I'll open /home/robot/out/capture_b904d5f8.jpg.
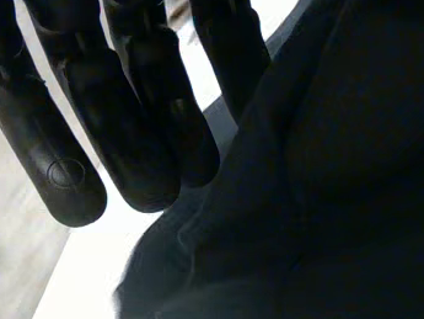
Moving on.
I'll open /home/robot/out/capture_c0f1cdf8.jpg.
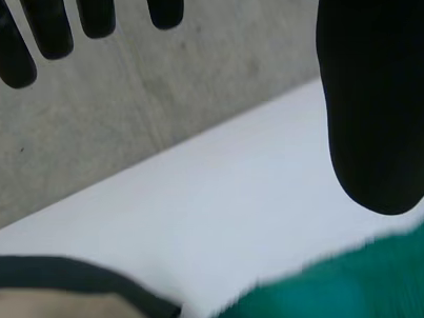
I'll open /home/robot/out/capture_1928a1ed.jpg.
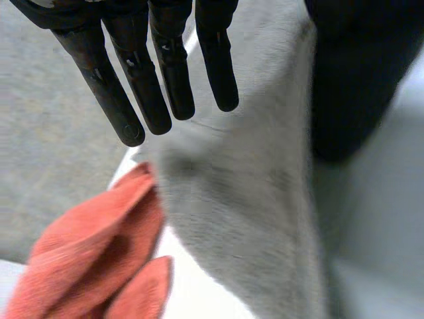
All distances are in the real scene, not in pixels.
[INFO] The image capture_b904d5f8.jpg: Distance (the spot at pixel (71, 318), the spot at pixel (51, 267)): 20.0 cm
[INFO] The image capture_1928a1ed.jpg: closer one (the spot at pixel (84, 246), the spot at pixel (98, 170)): the spot at pixel (84, 246)
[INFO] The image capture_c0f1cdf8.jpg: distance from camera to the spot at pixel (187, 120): 72.2 cm
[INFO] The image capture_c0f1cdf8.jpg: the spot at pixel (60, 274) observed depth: 32.6 cm
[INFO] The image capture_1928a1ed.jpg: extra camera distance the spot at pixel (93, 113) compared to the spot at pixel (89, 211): 33.1 cm
